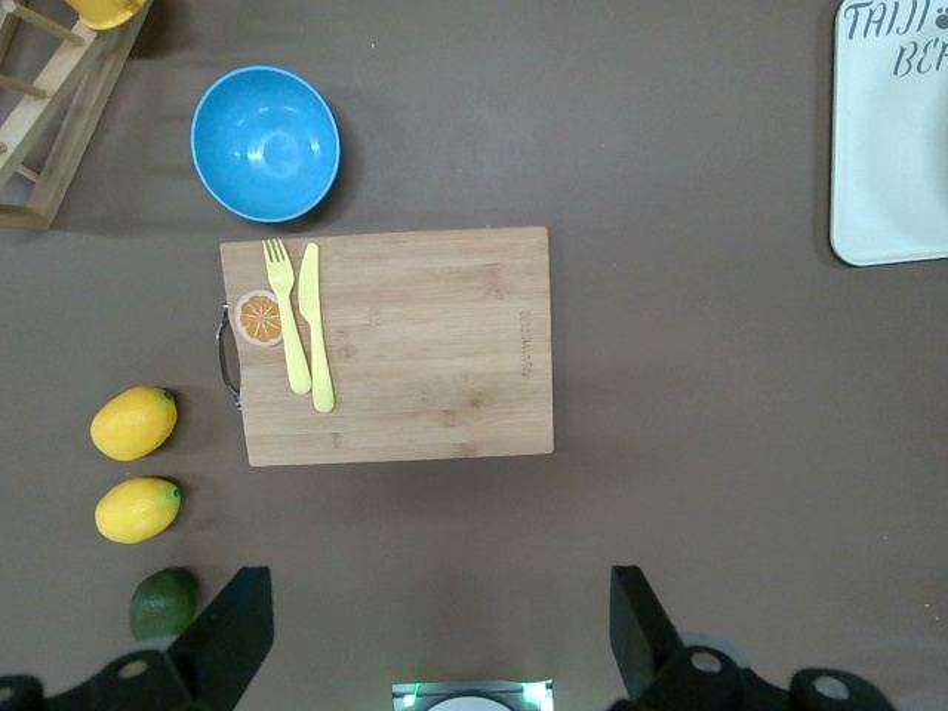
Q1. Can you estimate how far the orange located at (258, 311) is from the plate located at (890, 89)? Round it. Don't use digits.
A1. Sixty-six centimetres.

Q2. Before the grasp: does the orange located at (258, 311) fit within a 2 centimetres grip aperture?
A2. No.

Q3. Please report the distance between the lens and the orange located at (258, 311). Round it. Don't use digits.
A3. Fifty-eight centimetres.

